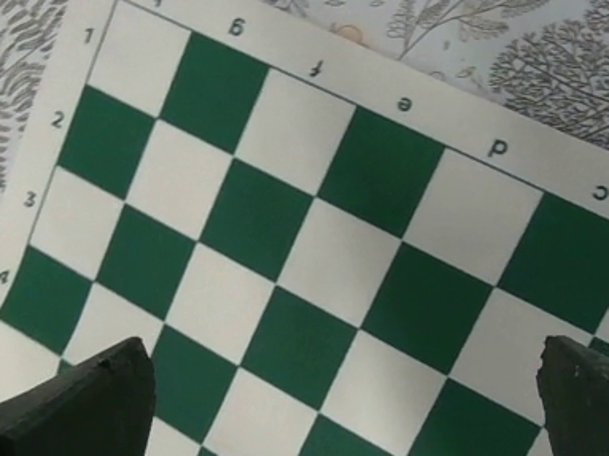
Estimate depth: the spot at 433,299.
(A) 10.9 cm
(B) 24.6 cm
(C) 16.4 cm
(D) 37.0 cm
(B)
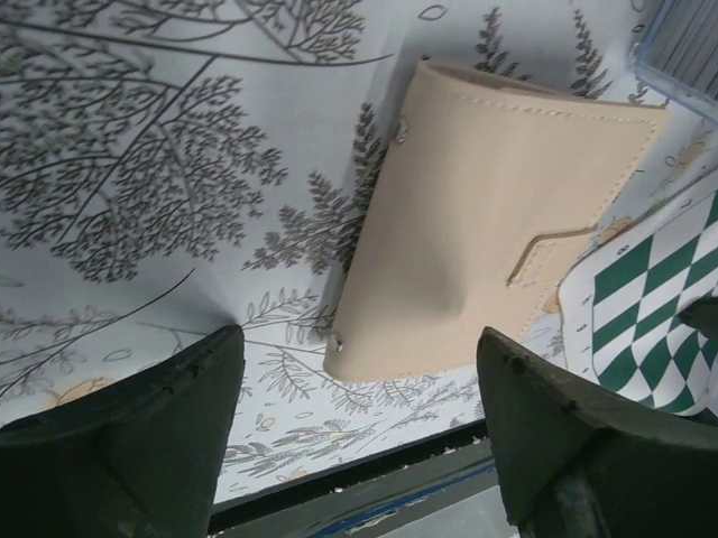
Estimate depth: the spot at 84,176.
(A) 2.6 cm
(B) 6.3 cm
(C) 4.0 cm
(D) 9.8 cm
(D)
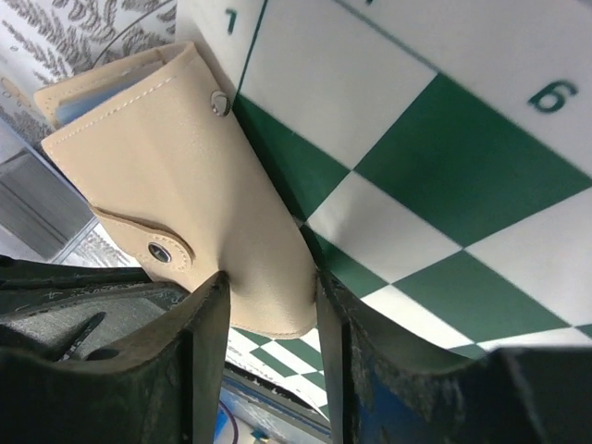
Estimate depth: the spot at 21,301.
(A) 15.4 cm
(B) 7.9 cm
(A)
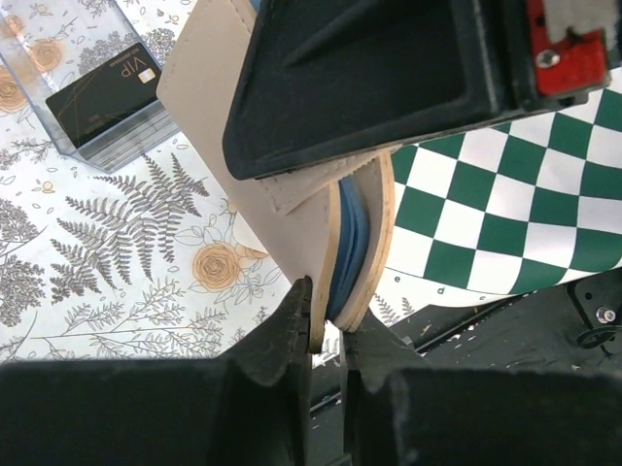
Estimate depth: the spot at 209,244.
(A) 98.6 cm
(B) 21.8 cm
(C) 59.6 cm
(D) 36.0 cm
(D)
